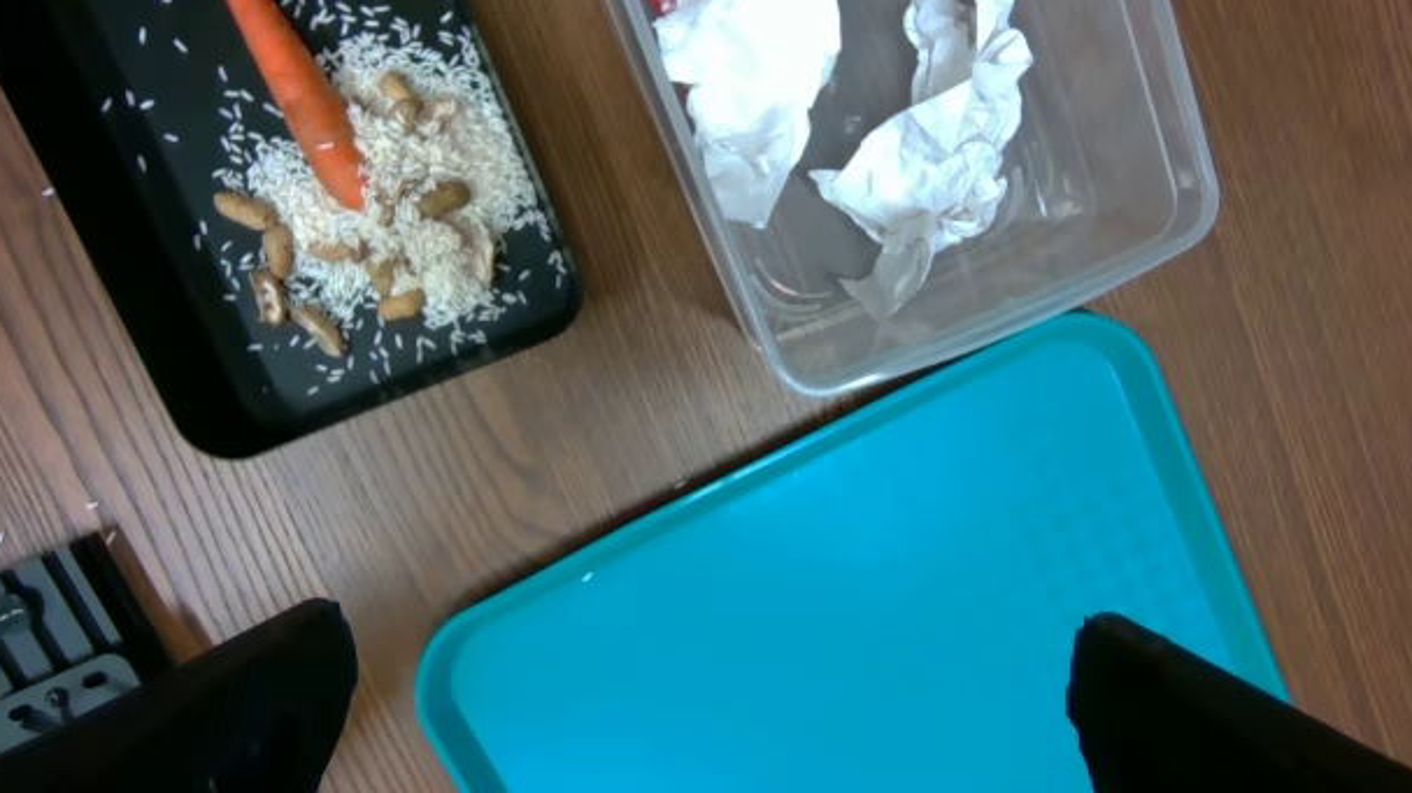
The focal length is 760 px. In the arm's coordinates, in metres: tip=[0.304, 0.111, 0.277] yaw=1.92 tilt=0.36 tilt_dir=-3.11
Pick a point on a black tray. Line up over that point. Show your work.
Black tray: pixel (63, 10)
Going straight down, the gripper lands at: (645, 381)
Gap right in the picture ≈ -0.254 m
Gap up in the picture ≈ 0.165 m
Picture right, in the arm's axes = (cos(yaw), sin(yaw)) = (cos(1.92), sin(1.92)) = (-0.342, 0.940)
Picture up, in the arm's axes = (-sin(yaw), cos(yaw)) = (-0.940, -0.342)
Move = gap right × picture right + gap up × picture up = -0.254 × (-0.342, 0.940) + 0.165 × (-0.940, -0.342) = (-0.068, -0.295) m
Goal = tip + move = (0.304, 0.111) + (-0.068, -0.295) = (0.236, -0.184) m
Length of the move = √((-0.068)² + (-0.295)²) = 0.303 m
Lined up to begin with (within 0.02 m)? 0.303 ≥ 0.02, so no
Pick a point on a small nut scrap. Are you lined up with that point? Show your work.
Small nut scrap: pixel (305, 315)
Going straight down, the gripper lands at: (645, 381)
Gap right in the picture ≈ -0.157 m
Gap up in the picture ≈ 0.033 m
Picture right, in the arm's axes = (cos(yaw), sin(yaw)) = (cos(1.92), sin(1.92)) = (-0.342, 0.940)
Picture up, in the arm's axes = (-sin(yaw), cos(yaw)) = (-0.940, -0.342)
Move = gap right × picture right + gap up × picture up = -0.157 × (-0.342, 0.940) + 0.033 × (-0.940, -0.342) = (0.023, -0.159) m
Goal = tip + move = (0.304, 0.111) + (0.023, -0.159) = (0.327, -0.048) m
Length of the move = √(0.023² + (-0.159)²) = 0.161 m
Lined up (within 0.02 m)? 0.161 ≥ 0.02, so no
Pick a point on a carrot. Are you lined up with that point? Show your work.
Carrot: pixel (310, 105)
Going straight down, the gripper lands at: (645, 381)
Gap right in the picture ≈ -0.143 m
Gap up in the picture ≈ 0.122 m
Picture right, in the arm's axes = (cos(yaw), sin(yaw)) = (cos(1.92), sin(1.92)) = (-0.342, 0.940)
Picture up, in the arm's axes = (-sin(yaw), cos(yaw)) = (-0.940, -0.342)
Move = gap right × picture right + gap up × picture up = -0.143 × (-0.342, 0.940) + 0.122 × (-0.940, -0.342) = (-0.066, -0.176) m
Goal = tip + move = (0.304, 0.111) + (-0.066, -0.176) = (0.238, -0.065) m
Length of the move = √((-0.066)² + (-0.176)²) = 0.188 m
Lined up (within 0.02 m)? 0.188 ≥ 0.02, so no
